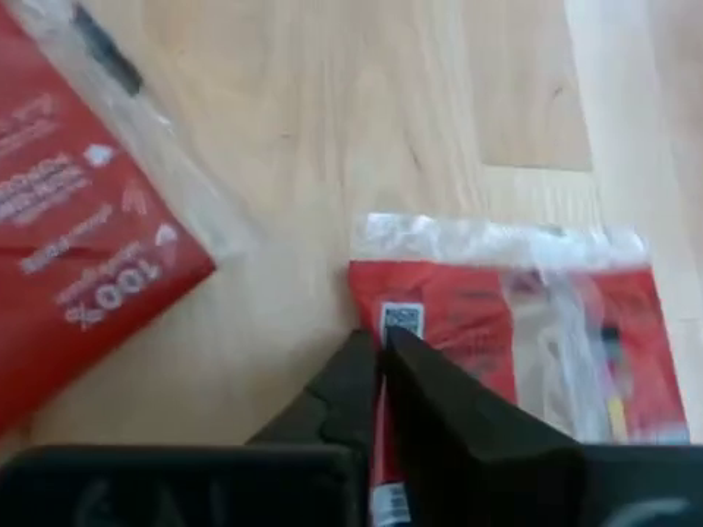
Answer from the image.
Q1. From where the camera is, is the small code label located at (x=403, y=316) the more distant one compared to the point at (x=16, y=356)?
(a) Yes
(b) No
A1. (a)

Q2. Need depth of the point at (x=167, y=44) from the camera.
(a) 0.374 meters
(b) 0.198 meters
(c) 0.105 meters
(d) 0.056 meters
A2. (c)

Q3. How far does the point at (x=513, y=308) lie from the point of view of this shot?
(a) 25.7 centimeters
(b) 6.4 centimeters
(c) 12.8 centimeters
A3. (c)

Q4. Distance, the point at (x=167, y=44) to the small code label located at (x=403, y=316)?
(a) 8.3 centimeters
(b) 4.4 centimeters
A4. (a)

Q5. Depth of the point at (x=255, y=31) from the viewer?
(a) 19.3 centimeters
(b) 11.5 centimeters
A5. (b)

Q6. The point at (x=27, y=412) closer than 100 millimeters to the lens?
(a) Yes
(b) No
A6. (a)

